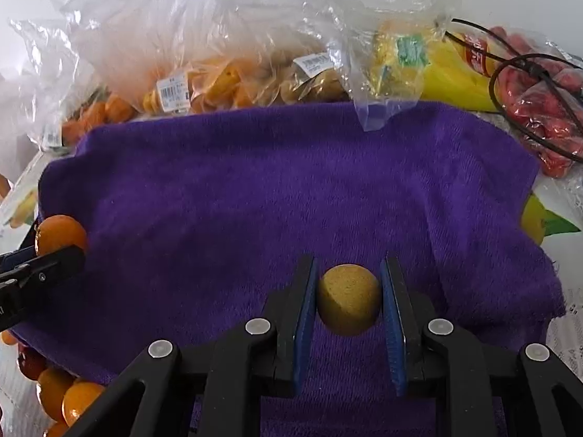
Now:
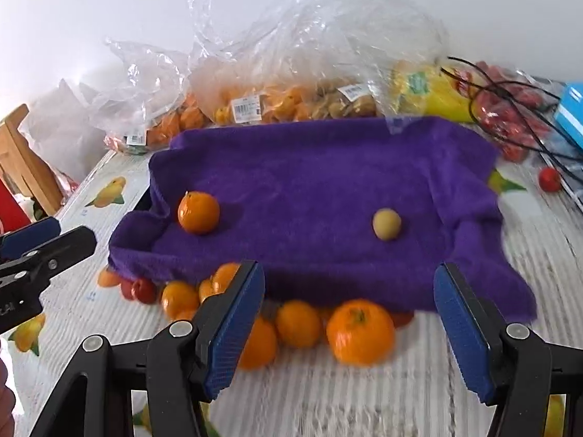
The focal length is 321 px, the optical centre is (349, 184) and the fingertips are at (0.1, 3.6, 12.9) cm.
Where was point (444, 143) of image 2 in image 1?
[454, 149]
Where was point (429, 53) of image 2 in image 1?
out of view
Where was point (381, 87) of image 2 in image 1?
[353, 55]
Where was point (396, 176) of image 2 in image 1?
[374, 202]
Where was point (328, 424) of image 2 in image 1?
out of view
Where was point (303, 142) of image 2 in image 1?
[236, 140]
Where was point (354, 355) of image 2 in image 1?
out of view
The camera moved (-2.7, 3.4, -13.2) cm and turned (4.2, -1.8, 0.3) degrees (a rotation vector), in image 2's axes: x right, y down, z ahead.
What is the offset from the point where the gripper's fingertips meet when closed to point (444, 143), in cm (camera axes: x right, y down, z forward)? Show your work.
Same point in image 1: (454, 149)
Lens distortion: small
Without the rotation = (454, 149) rotated by (-4.2, 1.8, -0.3) degrees = (465, 172)
Shift in y = 172 - 143 = 29 px
Pixels from centre = 172 - 184 = -12 px
Depth = (focal length · move down - pixels from centre · move ahead) / shift = (321 · 3.4 - (-12) · (-13.2)) / 29 = (1091.4 - 158.4) / 29 = 933 / 29 = 32.2 cm
Right of the camera ≈ 9.9 cm
Down from the camera ≈ -4.2 cm
From the fingertips = (right, down, depth) - fingertips = (9.9, -4.2, 32.2) - (0.1, 3.6, 12.9) = (9.8, -7.8, 19.3) cm
If I closed now, would that point be between the fingertips? no
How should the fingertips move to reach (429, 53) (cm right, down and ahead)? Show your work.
Same point in image 1: out of view, so can't triangulate
Estimated depth ≈ 30.9 cm
Right of the camera ≈ 8.3 cm
Down from the camera ≈ -13.7 cm
From the fingertips = (right, down, depth) - fingertips = (8.3, -13.7, 30.9) - (0.1, 3.6, 12.9) = (8.2, -17.3, 18.0) cm
If I closed now, would that point be between the fingertips? no
